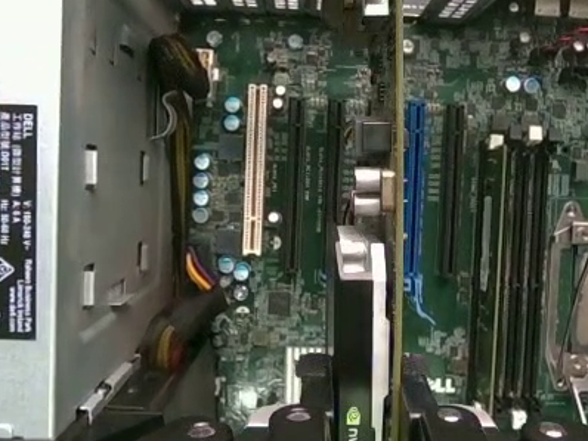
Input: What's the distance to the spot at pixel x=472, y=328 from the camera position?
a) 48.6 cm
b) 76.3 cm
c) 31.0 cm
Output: c
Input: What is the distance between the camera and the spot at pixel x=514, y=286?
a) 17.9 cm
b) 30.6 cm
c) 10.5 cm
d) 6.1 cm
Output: b
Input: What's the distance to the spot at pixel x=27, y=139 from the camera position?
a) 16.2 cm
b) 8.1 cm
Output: a
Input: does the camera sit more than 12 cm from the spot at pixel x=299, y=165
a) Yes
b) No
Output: a
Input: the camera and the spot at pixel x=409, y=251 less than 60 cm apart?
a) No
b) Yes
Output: b
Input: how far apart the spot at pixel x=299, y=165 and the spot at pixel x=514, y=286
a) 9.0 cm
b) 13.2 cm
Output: b
